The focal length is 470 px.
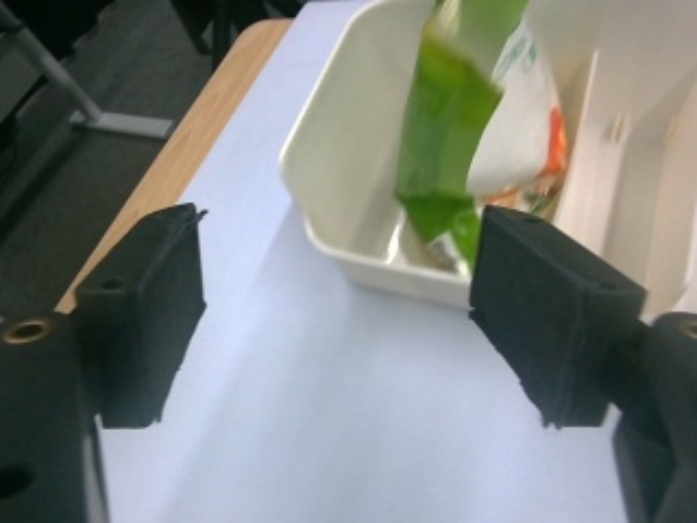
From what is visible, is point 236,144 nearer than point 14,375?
No

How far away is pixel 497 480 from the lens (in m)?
0.219

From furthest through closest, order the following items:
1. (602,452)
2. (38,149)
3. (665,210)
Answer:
(38,149)
(665,210)
(602,452)

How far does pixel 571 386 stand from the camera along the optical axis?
0.083 m

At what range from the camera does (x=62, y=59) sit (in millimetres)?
1930

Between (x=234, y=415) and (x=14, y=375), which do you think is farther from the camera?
(x=234, y=415)

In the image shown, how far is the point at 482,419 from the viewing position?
234mm

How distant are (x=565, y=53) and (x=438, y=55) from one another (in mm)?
107

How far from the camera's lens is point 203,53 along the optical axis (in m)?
1.326

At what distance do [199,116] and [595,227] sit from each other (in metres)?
0.351

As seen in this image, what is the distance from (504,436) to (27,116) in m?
2.268

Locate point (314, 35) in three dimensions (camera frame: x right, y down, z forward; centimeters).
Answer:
(-3.2, -21.2, 43.9)

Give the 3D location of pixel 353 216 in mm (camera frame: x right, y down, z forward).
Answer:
(3, -27, 284)

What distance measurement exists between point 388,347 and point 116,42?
7.244 ft

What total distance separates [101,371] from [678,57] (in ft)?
0.900

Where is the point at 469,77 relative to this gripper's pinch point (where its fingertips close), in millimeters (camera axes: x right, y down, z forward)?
(44, -75, 67)

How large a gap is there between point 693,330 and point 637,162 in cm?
23.3

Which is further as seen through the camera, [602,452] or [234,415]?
[234,415]

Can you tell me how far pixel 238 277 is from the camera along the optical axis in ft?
1.039

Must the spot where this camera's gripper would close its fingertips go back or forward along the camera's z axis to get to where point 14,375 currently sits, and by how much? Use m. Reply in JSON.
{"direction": "back", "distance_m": 0.053}

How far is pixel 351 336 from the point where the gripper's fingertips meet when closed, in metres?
0.165

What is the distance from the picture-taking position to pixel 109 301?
70mm

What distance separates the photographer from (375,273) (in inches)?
9.49

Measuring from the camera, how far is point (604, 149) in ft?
0.917

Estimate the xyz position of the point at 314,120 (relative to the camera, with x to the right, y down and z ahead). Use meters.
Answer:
(-0.018, -0.072, 0.242)

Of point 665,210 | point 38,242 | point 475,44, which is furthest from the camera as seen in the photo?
point 38,242

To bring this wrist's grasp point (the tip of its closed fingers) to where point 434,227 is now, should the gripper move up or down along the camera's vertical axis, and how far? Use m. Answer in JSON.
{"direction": "up", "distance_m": 0.023}
